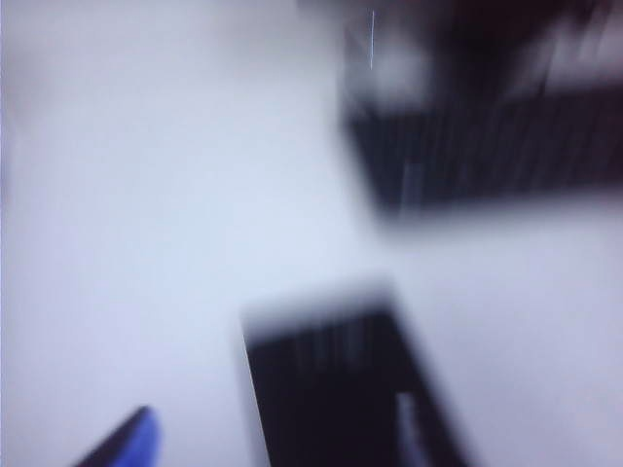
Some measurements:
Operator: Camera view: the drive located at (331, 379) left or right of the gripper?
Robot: right
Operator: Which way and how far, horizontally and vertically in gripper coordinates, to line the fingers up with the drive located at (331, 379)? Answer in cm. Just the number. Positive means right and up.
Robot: (1.4, -8.6)
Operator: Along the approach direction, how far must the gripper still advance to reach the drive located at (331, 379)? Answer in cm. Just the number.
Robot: 8.8
